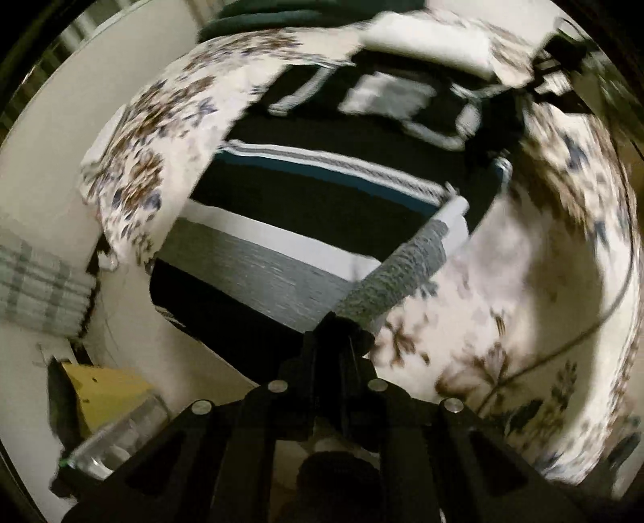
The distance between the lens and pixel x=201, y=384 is 29.9 cm.
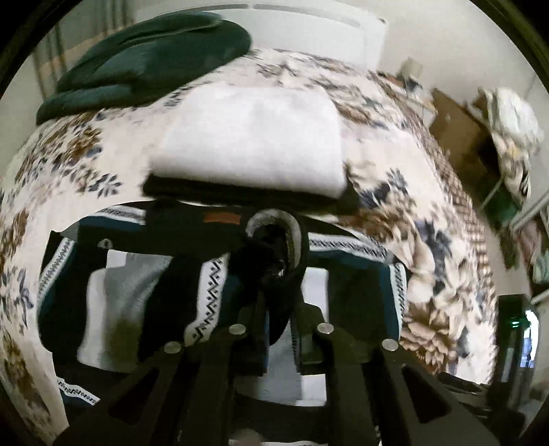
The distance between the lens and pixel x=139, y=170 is 31.4 cm.
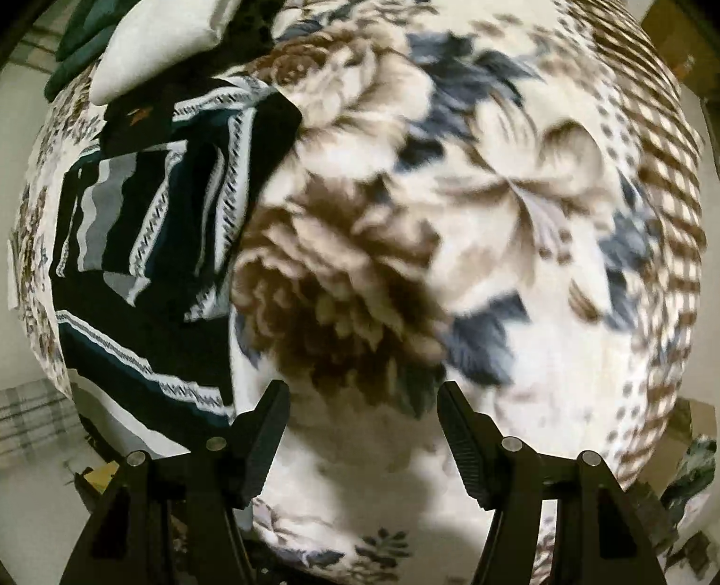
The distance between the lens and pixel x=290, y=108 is 18.5 cm.
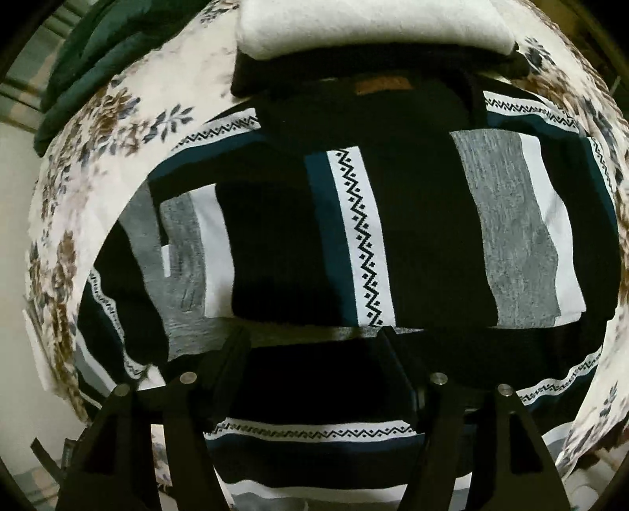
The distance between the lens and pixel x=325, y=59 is 17.6 cm.
